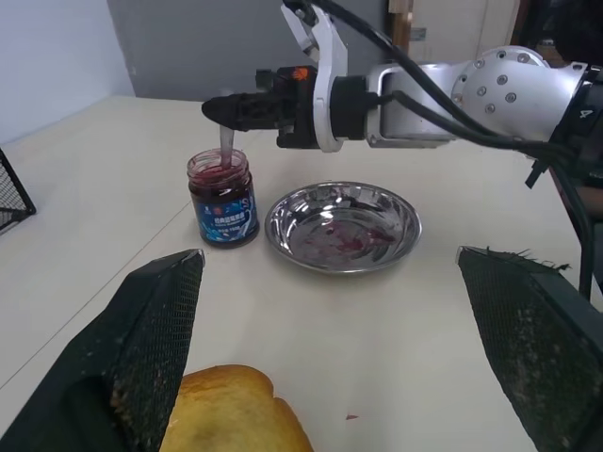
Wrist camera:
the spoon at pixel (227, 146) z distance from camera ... 32.1cm
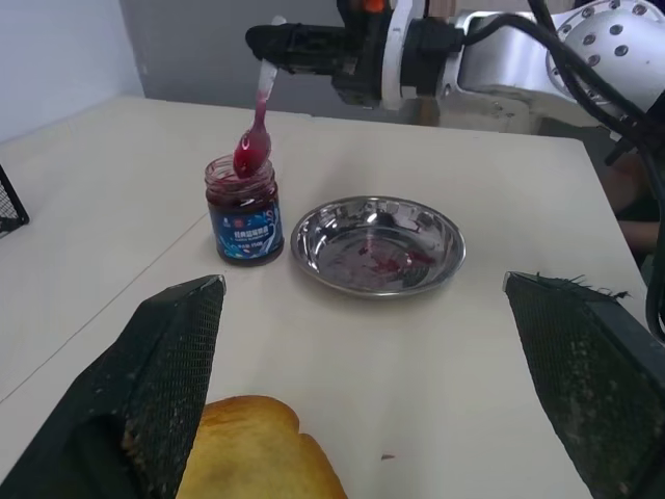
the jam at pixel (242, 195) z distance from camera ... 30.1cm
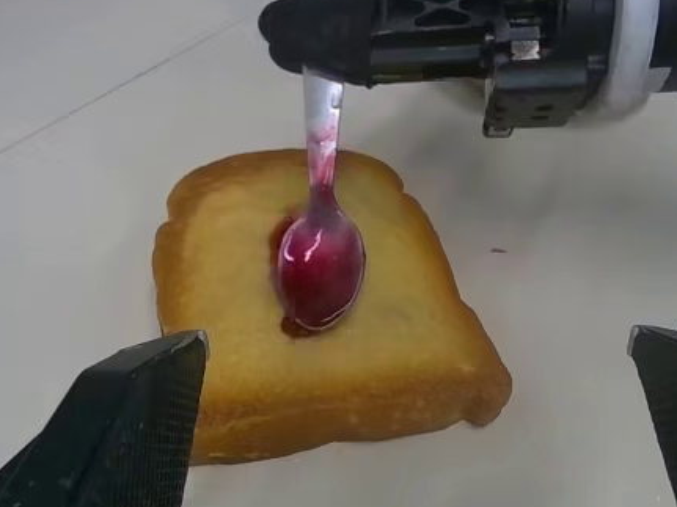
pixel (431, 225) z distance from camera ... 24.6cm
